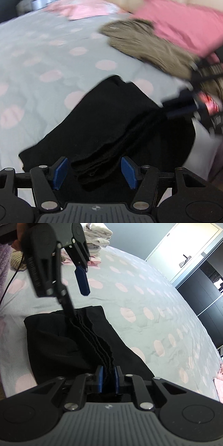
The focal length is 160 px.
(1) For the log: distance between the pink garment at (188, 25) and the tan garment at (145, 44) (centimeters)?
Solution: Roughly 28.4 cm.
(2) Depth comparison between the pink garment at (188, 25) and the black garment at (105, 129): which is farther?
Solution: The pink garment.
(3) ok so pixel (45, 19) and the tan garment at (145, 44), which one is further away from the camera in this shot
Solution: Pixel (45, 19).
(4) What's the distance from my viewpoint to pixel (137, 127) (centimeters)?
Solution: Roughly 21.4 cm.
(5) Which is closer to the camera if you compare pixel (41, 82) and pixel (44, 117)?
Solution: Pixel (44, 117).
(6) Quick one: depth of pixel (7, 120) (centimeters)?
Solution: Roughly 32.1 cm.
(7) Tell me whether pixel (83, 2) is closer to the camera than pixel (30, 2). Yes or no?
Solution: Yes.
